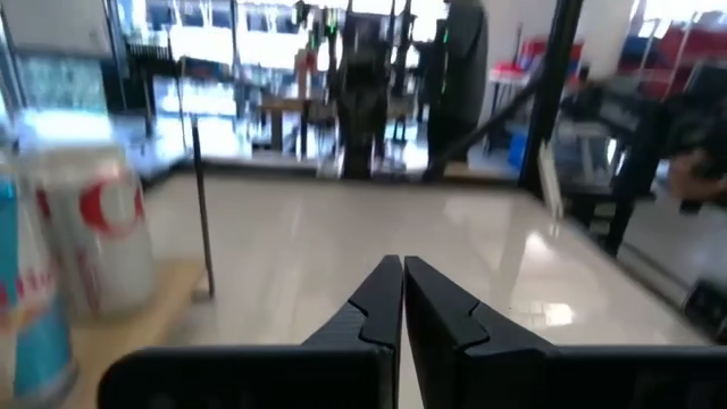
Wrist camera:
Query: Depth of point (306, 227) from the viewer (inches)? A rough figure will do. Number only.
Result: 22
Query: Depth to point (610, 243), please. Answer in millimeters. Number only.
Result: 865
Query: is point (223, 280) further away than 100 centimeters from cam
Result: no
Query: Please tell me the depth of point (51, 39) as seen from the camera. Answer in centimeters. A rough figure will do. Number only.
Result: 355
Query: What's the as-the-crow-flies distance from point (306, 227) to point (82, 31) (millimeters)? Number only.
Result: 4348
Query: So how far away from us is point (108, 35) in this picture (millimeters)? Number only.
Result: 3541
